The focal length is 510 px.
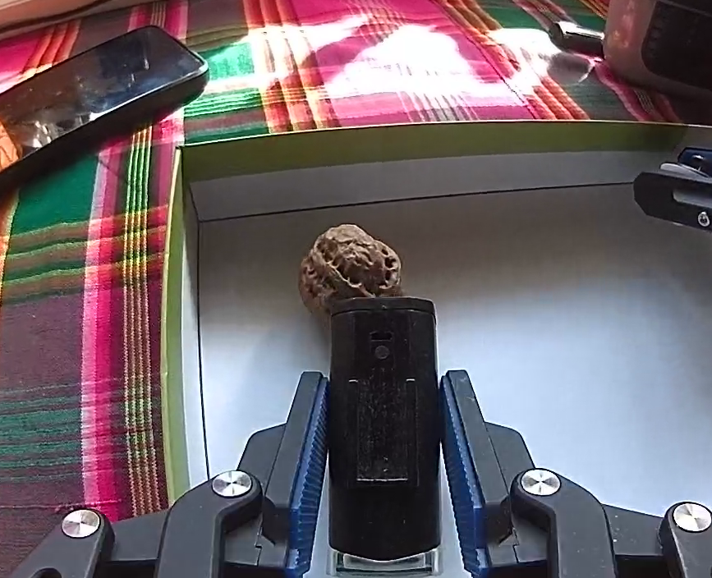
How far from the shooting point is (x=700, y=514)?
63 mm

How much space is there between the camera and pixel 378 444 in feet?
0.346

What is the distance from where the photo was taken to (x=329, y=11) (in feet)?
0.885

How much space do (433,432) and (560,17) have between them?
1.071 ft

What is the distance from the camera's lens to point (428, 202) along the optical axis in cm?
18.2

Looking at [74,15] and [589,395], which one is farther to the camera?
[74,15]

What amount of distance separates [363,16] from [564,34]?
129 millimetres

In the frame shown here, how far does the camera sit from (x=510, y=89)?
0.237 meters

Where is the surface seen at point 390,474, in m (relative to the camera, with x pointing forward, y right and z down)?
(0.102, 0.007, 0.039)

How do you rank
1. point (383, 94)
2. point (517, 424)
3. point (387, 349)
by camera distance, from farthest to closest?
point (383, 94)
point (517, 424)
point (387, 349)

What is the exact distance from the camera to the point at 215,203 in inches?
6.50

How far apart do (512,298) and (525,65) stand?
162 millimetres

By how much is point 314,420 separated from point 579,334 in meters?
0.099

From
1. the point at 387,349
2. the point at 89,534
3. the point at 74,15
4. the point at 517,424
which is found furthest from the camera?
the point at 74,15

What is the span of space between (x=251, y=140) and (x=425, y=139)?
0.186 feet

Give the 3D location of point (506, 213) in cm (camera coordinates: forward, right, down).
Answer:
(18.2, 5.6, -2.8)

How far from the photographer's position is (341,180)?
169 mm

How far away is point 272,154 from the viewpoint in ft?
0.507

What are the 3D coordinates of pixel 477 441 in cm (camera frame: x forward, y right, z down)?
(9.0, 2.3, 2.9)

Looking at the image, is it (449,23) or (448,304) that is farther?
(449,23)

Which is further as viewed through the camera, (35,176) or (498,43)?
(498,43)

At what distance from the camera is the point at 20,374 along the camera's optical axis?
0.136 metres

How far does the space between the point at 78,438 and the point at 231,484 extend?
3.07 inches
